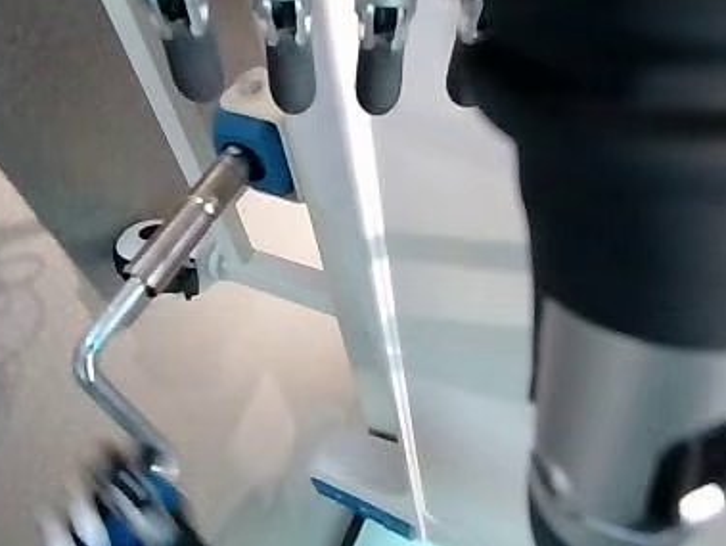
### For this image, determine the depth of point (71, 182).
611 millimetres.

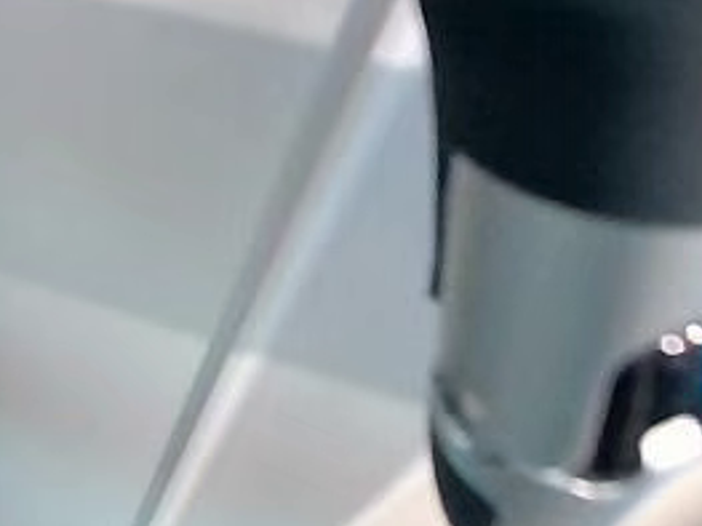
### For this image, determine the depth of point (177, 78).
199 millimetres.

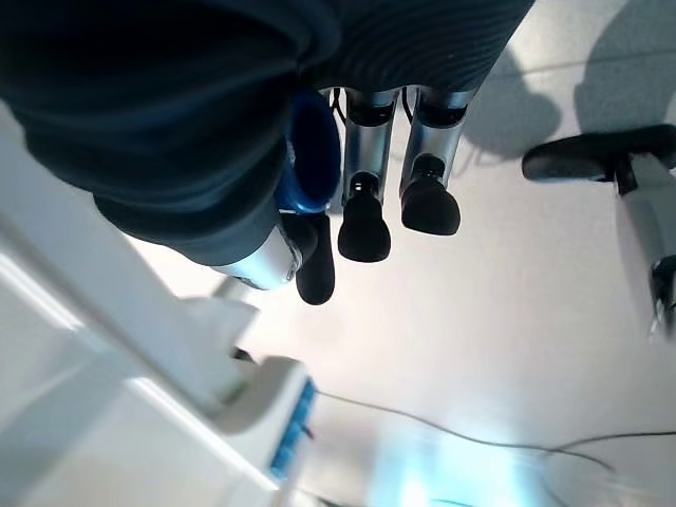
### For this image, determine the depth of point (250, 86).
53 millimetres.

